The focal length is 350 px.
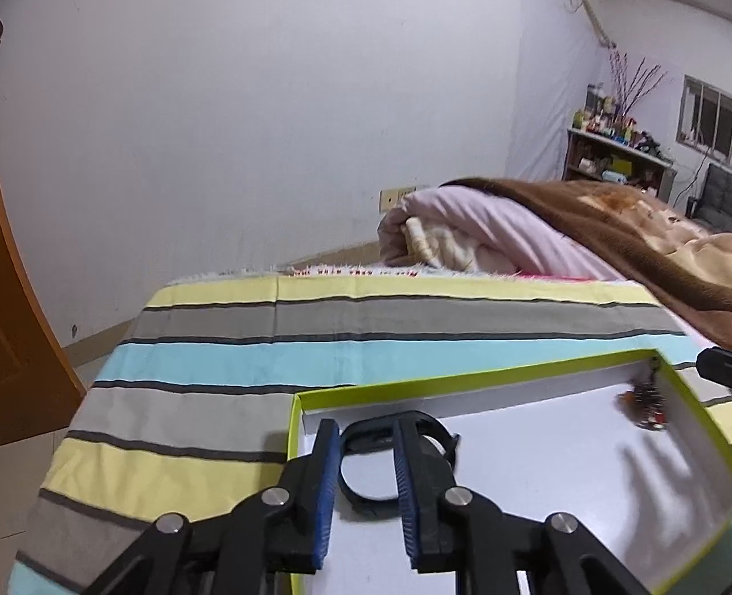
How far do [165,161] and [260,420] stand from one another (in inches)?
38.97

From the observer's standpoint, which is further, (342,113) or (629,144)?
(629,144)

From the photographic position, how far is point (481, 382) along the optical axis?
0.630ft

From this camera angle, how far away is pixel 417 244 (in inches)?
24.03

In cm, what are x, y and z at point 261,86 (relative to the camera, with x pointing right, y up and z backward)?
(-31.6, 66.3, -91.4)

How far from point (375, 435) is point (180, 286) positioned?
0.263 metres

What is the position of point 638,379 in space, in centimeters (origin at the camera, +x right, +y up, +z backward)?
(22.4, -5.9, -21.7)

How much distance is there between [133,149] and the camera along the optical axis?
0.792 meters

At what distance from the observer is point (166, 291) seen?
32.1 centimetres

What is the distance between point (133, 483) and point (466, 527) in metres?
0.184

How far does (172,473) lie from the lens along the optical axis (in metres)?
0.157

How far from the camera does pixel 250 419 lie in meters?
0.196

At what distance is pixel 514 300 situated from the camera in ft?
1.018

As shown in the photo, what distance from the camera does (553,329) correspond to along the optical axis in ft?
0.909

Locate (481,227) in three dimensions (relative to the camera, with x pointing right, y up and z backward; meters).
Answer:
(0.189, 0.119, -0.548)

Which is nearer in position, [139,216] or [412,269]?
[412,269]

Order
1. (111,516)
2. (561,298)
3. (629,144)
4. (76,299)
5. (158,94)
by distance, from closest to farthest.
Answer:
(111,516) < (561,298) < (158,94) < (76,299) < (629,144)

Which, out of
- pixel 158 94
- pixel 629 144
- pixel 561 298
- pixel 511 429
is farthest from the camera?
pixel 629 144

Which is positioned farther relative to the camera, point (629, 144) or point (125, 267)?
point (629, 144)

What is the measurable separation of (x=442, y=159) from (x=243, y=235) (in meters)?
0.893

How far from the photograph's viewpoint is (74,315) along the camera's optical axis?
87.3cm

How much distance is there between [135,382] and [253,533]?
21.3cm
